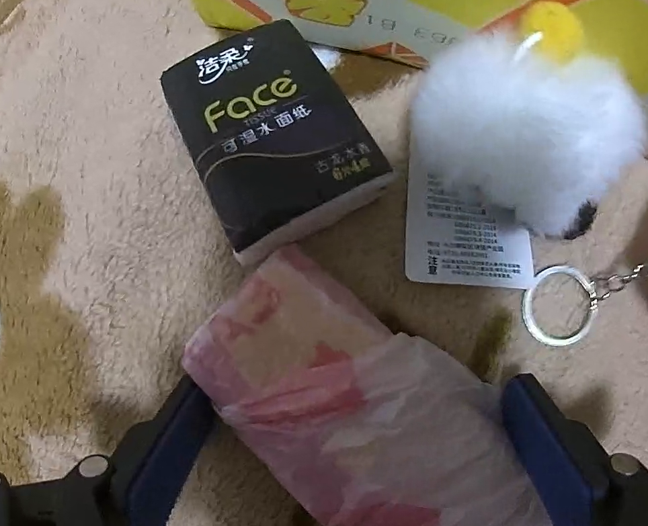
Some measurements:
pixel of the paper tag:
<466, 232>
pink plastic-wrapped tissue pack pixel:
<364, 434>
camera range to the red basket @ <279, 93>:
Red basket not visible
rug (x, y):
<27, 152>
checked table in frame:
No
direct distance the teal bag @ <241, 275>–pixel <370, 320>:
Not in frame
